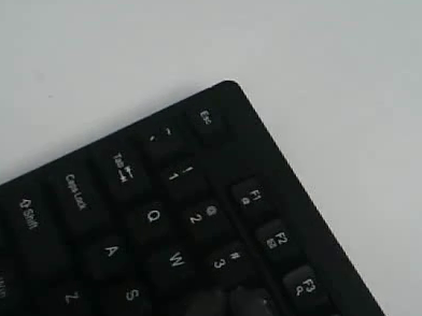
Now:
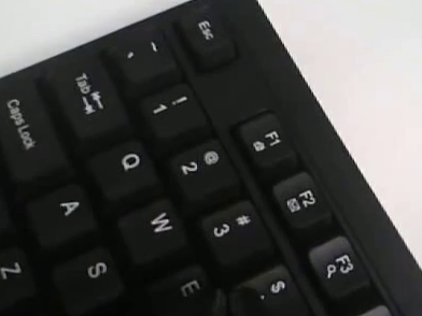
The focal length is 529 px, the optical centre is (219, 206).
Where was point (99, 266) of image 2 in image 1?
[133, 291]
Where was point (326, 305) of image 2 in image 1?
[296, 315]
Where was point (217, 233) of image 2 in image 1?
[217, 266]
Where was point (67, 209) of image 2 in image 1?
[110, 251]
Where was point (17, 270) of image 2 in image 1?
[77, 296]
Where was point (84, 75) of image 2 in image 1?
[119, 154]
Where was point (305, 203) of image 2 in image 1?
[280, 242]
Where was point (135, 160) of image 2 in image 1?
[156, 214]
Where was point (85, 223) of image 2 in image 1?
[123, 261]
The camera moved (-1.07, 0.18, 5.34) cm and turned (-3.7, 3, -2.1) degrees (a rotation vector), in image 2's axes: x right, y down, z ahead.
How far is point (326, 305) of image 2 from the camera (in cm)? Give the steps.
In image 1: (296, 315)
Lens distortion: small
With the camera's turn undone = (296, 315) rotated by (3.7, -3, 2.1) degrees = (264, 281)
Shift in x = 264 - 326 = -62 px
Pixels from centre = 264 - 219 = 45 px
Depth = (focal length * move right - pixels from centre * move ahead) / shift = (529 * (-1.07) - 45 * 5.34) / (-62) = (-566.03 - 240.3) / (-62) = -806.33 / (-62) = 13.0 cm
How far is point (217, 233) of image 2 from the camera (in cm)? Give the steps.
In image 1: (217, 266)
Lens distortion: small
With the camera's turn undone = (217, 266) rotated by (3.7, -3, 2.1) degrees = (188, 231)
Shift in x = 188 - 217 = -29 px
Pixels from centre = 188 - 219 = -31 px
Depth = (focal length * move right - pixels from centre * move ahead) / shift = (529 * (-1.07) - (-31) * 5.34) / (-29) = (-566.03 - (-165.54)) / (-29) = -400.49 / (-29) = 13.8 cm
